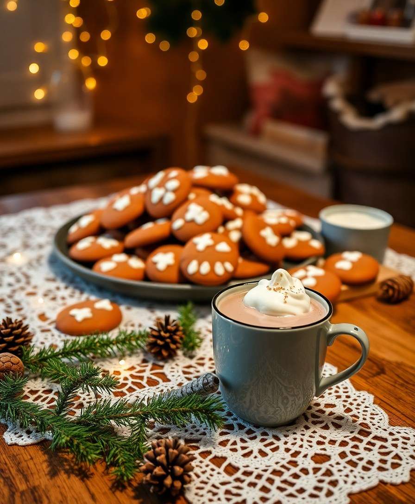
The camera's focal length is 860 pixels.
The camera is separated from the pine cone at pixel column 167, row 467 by 24.0 in.
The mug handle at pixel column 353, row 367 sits 26.3 in from the camera.
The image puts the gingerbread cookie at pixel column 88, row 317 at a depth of 32.1 in.
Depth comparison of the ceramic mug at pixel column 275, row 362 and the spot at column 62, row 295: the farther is the spot at column 62, row 295.
